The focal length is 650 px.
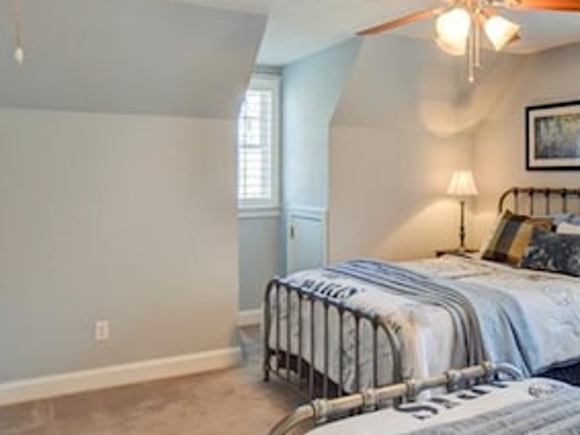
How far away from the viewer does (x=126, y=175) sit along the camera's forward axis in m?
4.61

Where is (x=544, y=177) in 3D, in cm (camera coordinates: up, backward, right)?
(31, -501, 207)

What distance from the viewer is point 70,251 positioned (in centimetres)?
454

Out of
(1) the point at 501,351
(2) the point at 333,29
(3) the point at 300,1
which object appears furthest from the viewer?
(2) the point at 333,29

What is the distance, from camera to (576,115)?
15.2ft

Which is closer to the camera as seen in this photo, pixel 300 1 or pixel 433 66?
pixel 300 1

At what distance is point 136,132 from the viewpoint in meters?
4.59

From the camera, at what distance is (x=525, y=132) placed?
16.9ft

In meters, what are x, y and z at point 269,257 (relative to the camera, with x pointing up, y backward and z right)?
(-0.35, -6.31, -0.15)

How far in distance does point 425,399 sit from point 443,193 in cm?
373

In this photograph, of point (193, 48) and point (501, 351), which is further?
point (193, 48)

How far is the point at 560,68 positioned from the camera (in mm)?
4788

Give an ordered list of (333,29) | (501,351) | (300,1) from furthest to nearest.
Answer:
(333,29), (300,1), (501,351)

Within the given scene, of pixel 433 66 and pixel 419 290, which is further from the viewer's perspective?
pixel 433 66

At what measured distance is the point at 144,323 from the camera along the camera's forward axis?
4.72m

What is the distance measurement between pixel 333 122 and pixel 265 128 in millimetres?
1087

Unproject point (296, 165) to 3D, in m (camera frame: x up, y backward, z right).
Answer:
(0.48, -5.95, 0.08)

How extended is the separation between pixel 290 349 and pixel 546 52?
3054mm

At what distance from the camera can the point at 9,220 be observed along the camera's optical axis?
4.37 meters

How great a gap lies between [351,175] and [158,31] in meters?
1.99

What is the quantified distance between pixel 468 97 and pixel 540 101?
69 cm

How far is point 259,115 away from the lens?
617 cm

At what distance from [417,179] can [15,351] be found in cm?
318
